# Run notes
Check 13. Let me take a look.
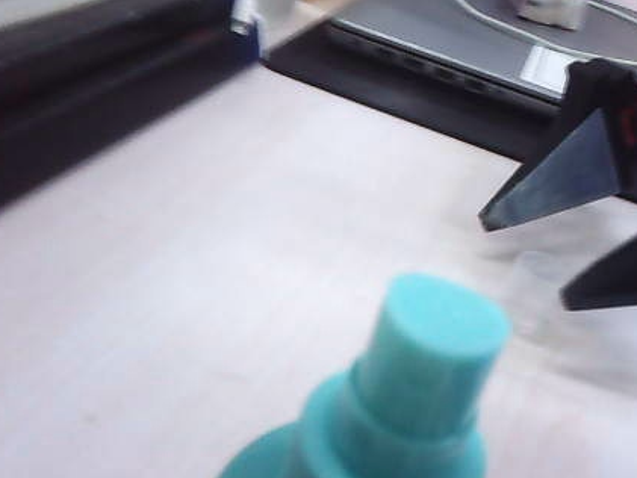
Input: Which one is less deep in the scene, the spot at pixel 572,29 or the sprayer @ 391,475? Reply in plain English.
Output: Looking at the spot at pixel 572,29 and the sprayer @ 391,475, what sits nearer the lens is the sprayer @ 391,475.
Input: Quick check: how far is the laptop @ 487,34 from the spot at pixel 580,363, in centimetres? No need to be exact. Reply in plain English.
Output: A string stretched from the laptop @ 487,34 to the spot at pixel 580,363 would measure 30 centimetres.
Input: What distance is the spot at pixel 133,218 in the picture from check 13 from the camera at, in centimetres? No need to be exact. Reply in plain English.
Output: Looking through the camera, the spot at pixel 133,218 in the picture from check 13 is about 27 centimetres away.
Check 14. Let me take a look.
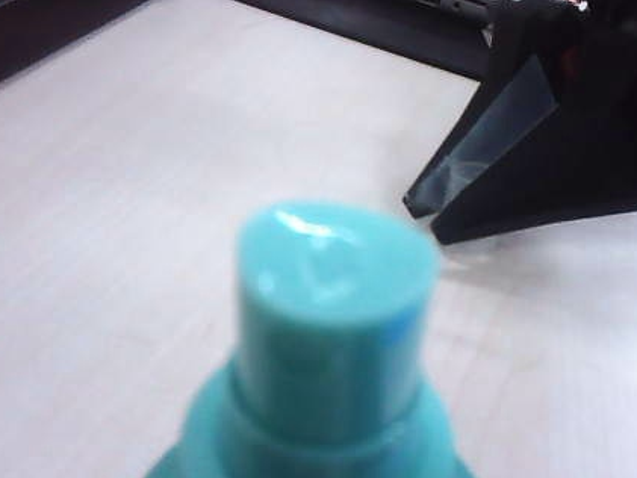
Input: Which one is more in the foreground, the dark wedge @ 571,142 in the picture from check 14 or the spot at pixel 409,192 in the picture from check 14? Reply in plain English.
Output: Between the dark wedge @ 571,142 in the picture from check 14 and the spot at pixel 409,192 in the picture from check 14, the one closer to the camera is the dark wedge @ 571,142 in the picture from check 14.
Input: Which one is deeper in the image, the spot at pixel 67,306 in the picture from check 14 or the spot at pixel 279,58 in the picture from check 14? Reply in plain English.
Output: Of the spot at pixel 279,58 in the picture from check 14 and the spot at pixel 67,306 in the picture from check 14, the one farther from the camera is the spot at pixel 279,58 in the picture from check 14.
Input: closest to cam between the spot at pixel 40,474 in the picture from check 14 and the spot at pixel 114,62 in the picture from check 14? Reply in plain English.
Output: Weighing the spot at pixel 40,474 in the picture from check 14 against the spot at pixel 114,62 in the picture from check 14 for camera distance, the nearer is the spot at pixel 40,474 in the picture from check 14.
